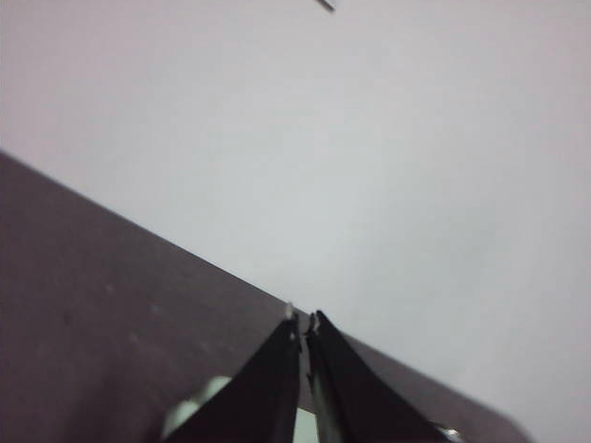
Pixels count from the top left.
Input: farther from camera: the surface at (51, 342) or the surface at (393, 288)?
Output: surface at (393, 288)
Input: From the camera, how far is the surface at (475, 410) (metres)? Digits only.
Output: 0.973
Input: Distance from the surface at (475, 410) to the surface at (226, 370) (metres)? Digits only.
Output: 0.683
